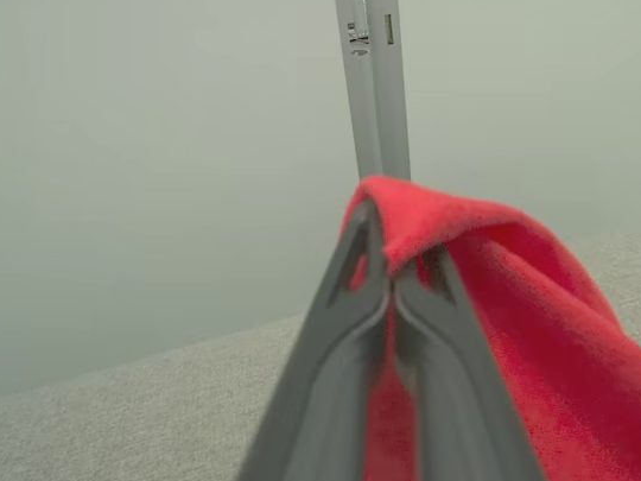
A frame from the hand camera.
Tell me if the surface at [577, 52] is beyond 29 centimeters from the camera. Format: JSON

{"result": true}

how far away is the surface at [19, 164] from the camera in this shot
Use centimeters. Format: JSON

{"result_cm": 50.9}

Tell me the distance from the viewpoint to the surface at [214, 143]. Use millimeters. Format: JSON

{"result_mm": 543}

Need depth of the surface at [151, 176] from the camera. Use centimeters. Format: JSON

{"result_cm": 54.5}

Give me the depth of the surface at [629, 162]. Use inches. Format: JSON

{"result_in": 27.3}

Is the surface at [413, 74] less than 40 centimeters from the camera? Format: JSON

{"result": false}

